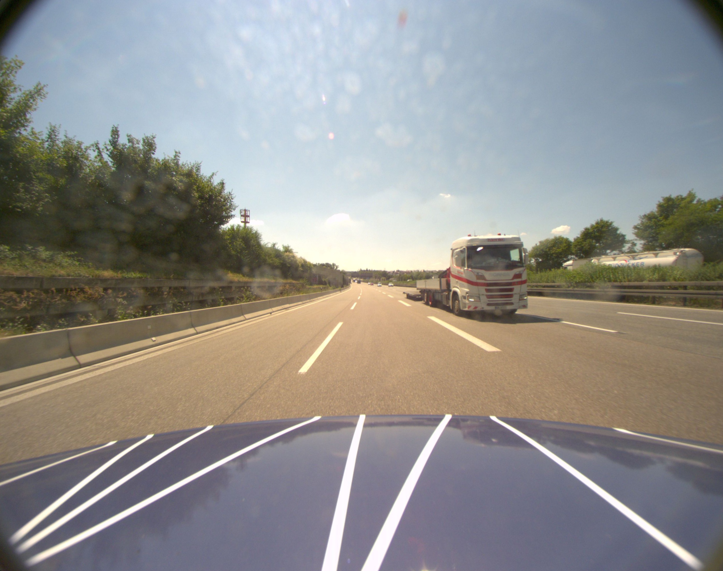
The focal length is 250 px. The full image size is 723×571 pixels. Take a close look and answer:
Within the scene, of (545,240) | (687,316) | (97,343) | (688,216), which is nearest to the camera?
(97,343)

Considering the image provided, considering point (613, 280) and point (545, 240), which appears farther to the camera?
point (545, 240)

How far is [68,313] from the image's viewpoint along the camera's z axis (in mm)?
6306

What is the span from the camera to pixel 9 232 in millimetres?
6726

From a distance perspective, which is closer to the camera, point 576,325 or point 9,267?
point 9,267

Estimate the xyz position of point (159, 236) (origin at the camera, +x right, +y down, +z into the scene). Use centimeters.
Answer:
(-899, -230, 1120)

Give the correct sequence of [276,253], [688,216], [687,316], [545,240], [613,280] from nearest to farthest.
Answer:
[687,316], [613,280], [276,253], [688,216], [545,240]

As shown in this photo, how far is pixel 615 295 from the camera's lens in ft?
49.2

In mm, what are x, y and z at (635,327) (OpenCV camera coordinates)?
(8666, 1243, 8068)

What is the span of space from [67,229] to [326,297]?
89.4 ft

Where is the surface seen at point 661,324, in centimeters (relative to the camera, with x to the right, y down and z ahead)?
(987, 120, 839)

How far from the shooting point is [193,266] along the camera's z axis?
13.4 metres

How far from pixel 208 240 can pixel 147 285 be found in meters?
6.29

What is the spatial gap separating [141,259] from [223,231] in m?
6.41

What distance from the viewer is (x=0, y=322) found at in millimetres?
5144

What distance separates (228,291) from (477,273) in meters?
13.0

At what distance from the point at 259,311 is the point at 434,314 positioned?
31.1ft

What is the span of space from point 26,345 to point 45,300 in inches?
91.2

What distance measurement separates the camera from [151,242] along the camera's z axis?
35.1 feet

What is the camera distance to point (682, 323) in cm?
859

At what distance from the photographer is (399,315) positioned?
13201 millimetres

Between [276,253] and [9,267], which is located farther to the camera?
[276,253]

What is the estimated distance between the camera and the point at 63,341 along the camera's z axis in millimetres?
5163
